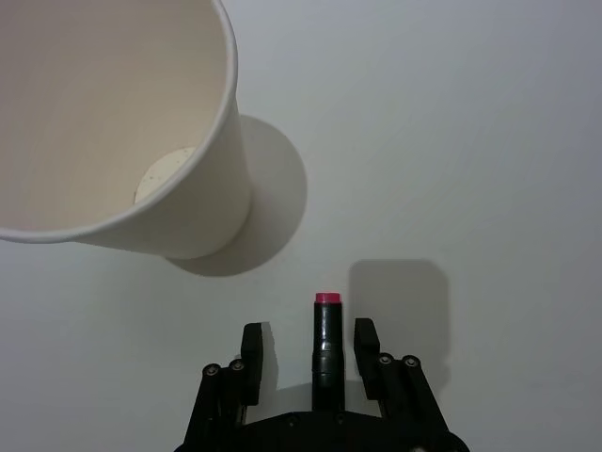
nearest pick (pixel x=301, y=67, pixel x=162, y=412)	Pixel x=162, y=412
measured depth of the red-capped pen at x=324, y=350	17.5 cm
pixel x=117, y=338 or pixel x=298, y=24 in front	Pixel x=117, y=338
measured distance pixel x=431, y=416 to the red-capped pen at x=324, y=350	6.0 cm
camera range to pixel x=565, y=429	18.3 cm
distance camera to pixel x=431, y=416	12.5 cm
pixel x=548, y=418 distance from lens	18.4 cm
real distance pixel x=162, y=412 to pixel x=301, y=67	20.8 cm
